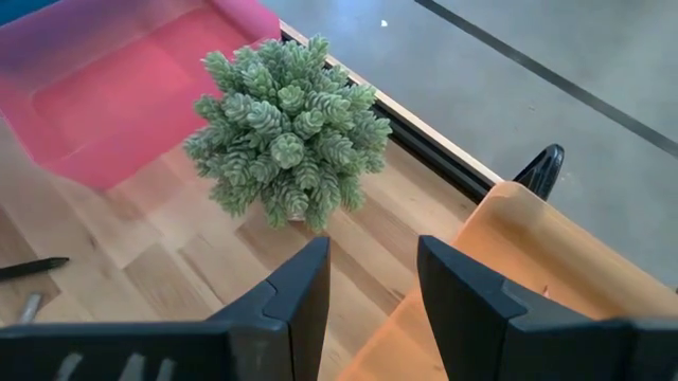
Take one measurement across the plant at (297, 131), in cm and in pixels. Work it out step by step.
True span ~ 14.6 cm
Opposite edges: (195, 108), (382, 151)
Apparent span = sqrt((382 - 195)**2 + (151 - 108)**2) = 192 px
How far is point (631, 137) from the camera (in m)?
1.470
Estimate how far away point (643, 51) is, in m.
1.720
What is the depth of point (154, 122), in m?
0.318
